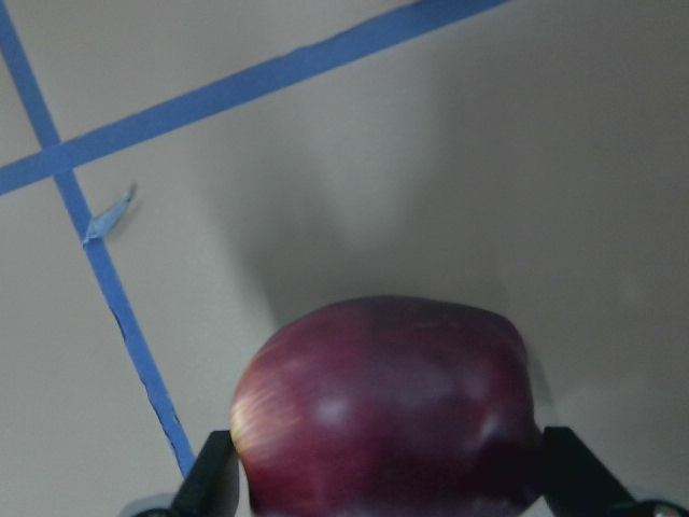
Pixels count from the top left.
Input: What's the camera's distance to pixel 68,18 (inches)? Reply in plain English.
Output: Maybe 6.6 in.
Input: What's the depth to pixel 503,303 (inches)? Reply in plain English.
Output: About 6.4 in from the camera.
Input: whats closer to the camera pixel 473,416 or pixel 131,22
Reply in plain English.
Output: The closer one is pixel 473,416.
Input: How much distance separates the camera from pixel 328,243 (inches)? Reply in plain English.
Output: Around 6.7 in.
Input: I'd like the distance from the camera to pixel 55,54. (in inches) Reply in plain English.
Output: Pixel 55,54 sits about 6.8 in away.
